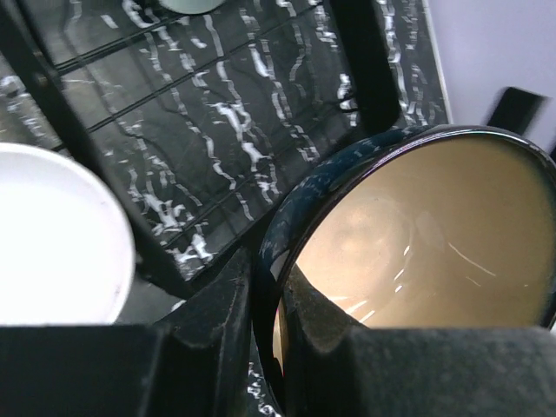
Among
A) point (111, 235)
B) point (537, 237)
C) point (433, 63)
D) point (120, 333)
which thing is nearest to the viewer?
point (120, 333)

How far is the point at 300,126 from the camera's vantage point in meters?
0.381

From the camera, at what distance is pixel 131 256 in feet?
0.679

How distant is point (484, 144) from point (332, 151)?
297 mm

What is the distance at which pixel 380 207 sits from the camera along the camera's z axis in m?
0.156

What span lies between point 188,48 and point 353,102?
0.690ft

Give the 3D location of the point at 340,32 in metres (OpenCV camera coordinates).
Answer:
(0.061, -0.173, 0.371)

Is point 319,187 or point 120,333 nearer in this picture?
point 120,333

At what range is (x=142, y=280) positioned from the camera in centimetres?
27.2

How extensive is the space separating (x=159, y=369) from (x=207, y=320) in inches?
1.70

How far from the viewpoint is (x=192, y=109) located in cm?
29.5

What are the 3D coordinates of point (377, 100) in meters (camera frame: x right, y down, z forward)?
(0.104, -0.113, 0.396)

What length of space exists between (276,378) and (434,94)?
1.904 feet

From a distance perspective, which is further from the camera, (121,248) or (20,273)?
(121,248)

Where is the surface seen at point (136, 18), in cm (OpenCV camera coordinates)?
(-9.9, -13.3, 26.1)

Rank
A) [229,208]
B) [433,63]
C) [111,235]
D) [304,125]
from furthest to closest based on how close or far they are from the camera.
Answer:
[433,63] > [304,125] > [229,208] > [111,235]

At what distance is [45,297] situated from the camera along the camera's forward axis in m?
0.185

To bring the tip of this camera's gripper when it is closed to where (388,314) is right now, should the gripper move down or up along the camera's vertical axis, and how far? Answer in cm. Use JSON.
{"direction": "down", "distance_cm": 2.8}

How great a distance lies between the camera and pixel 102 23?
245mm

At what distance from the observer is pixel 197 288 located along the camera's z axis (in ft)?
0.998

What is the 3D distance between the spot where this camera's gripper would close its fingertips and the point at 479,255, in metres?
0.088

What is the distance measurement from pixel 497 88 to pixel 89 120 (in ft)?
2.069

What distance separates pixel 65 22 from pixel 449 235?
0.252 metres

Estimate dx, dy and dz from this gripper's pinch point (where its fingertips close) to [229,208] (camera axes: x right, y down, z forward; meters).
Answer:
(-0.037, -0.019, 0.175)

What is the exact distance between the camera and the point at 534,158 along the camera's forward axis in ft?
0.399

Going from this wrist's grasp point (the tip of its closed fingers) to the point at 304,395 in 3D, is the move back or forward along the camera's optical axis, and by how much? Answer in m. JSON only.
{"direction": "back", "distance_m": 0.092}

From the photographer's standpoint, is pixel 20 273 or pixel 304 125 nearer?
pixel 20 273
